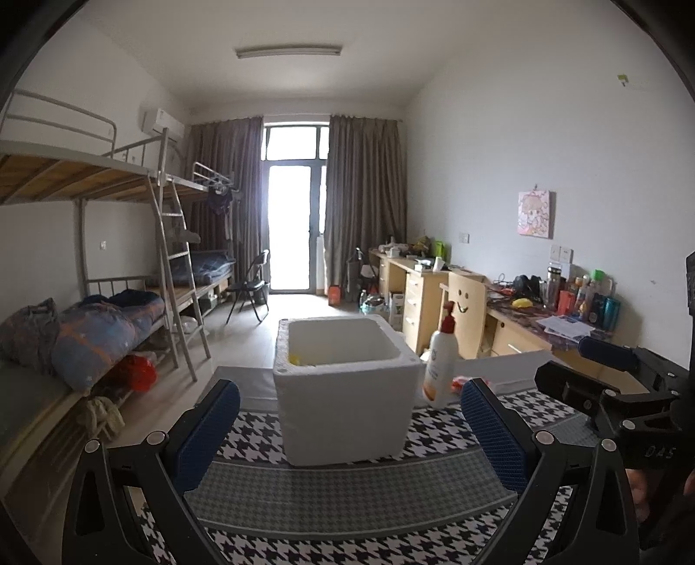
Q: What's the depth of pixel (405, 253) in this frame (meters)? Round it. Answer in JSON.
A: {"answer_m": 3.0}
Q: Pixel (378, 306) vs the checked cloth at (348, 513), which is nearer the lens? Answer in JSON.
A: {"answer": "checked cloth at (348, 513)"}
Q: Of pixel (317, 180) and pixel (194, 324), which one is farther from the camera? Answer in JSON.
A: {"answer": "pixel (317, 180)"}
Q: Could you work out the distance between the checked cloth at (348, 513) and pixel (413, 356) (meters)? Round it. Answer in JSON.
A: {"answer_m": 0.2}
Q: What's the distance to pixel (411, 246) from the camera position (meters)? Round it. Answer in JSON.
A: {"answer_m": 3.1}
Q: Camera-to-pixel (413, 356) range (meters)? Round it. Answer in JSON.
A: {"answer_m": 0.3}
